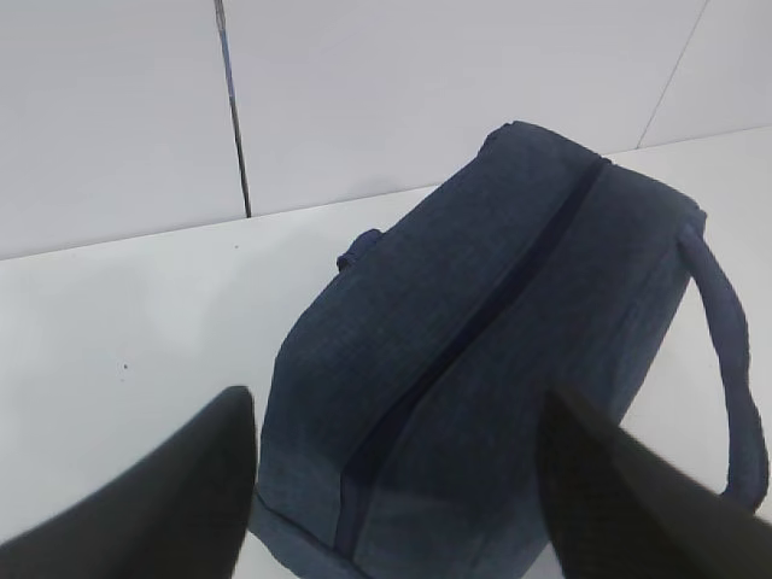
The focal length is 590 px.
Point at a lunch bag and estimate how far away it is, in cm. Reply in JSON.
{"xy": [537, 274], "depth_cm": 20.8}
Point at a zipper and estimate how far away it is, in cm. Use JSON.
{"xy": [360, 473], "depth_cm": 17.3}
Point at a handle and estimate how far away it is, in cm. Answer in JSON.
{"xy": [749, 458], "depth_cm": 23.7}
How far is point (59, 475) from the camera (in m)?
0.303
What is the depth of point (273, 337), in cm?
37.6
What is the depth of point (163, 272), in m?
0.399
